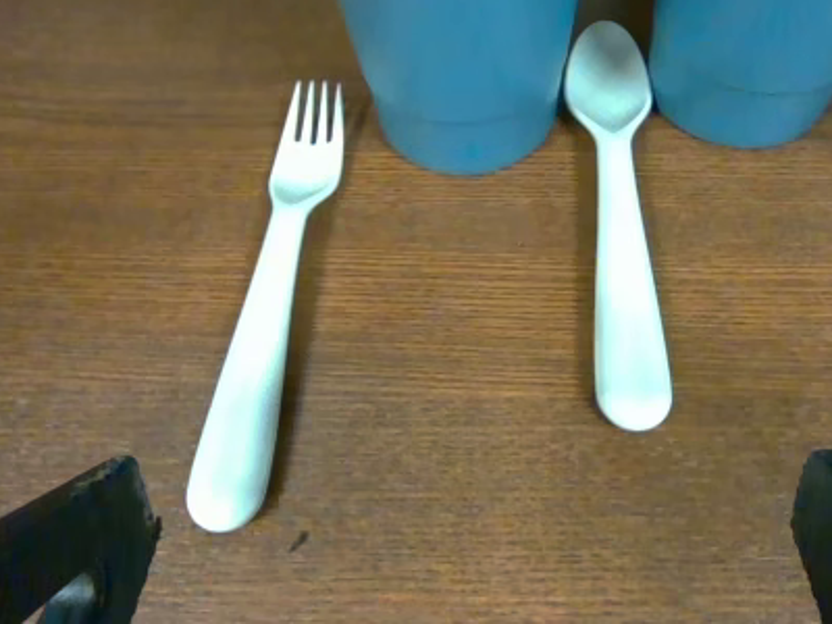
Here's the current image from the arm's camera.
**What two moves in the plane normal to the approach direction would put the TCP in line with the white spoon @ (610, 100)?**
Shift it 5.0 cm to the right and 1.1 cm up.

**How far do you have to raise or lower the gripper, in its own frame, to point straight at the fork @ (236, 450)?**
The up/down offset of the fork @ (236, 450) from the tool axis, in the gripper's frame, is 6.2 cm down.

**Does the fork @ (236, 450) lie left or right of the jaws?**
Pretty sure it's left.

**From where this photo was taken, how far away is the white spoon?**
That's 25.5 cm.

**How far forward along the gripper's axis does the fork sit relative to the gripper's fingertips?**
It's 7.5 cm.

